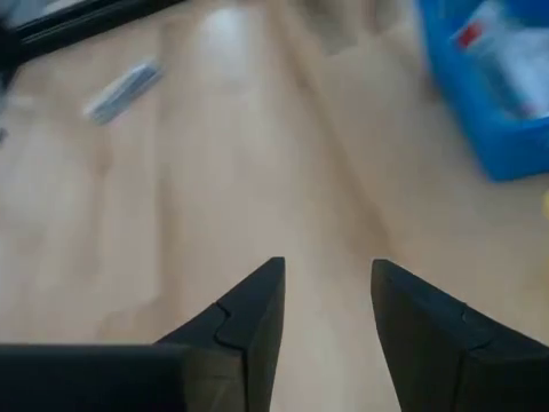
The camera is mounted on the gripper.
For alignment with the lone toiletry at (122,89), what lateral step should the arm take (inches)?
left 7.3in

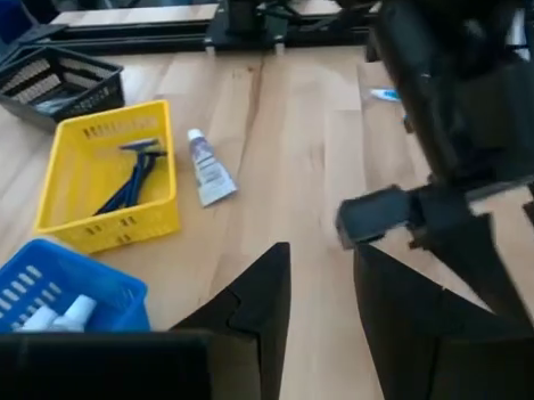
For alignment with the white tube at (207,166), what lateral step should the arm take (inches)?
left 3.8in

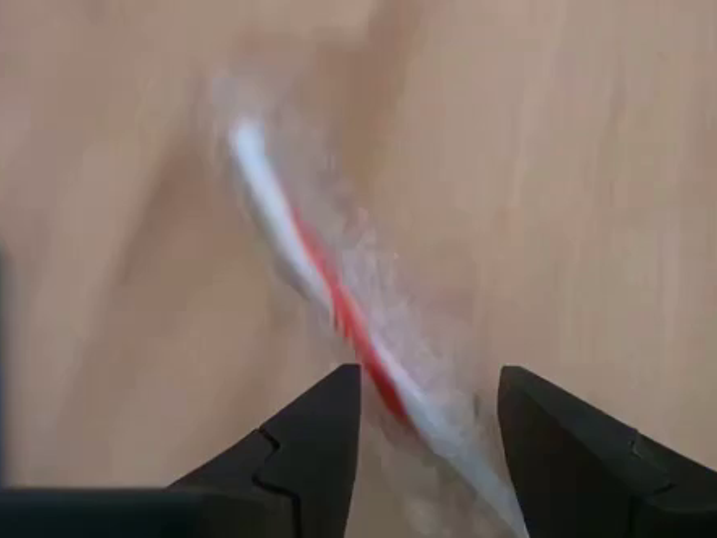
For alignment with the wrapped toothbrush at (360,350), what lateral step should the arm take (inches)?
left 0.7in

